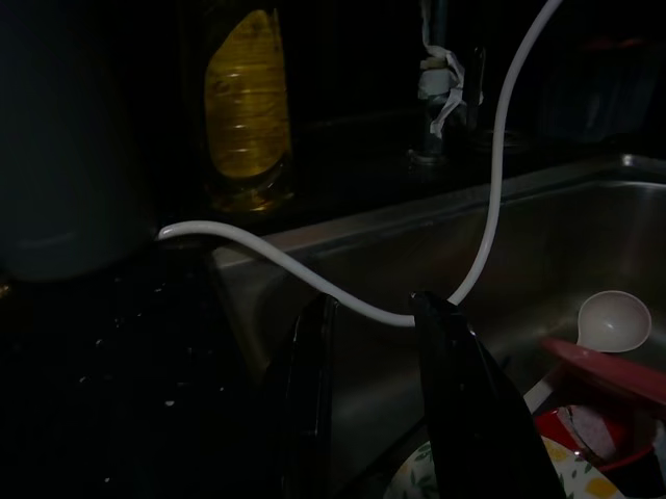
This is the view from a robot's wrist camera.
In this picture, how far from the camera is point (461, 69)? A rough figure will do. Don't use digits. Three hundred eighty-four millimetres.
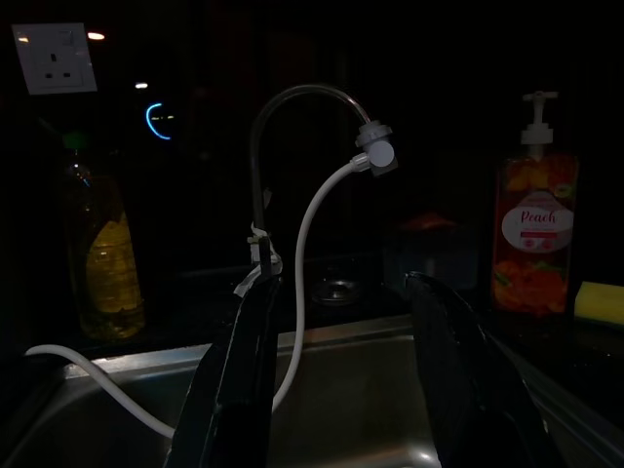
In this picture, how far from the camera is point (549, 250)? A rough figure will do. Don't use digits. Four hundred fifty-five millimetres.
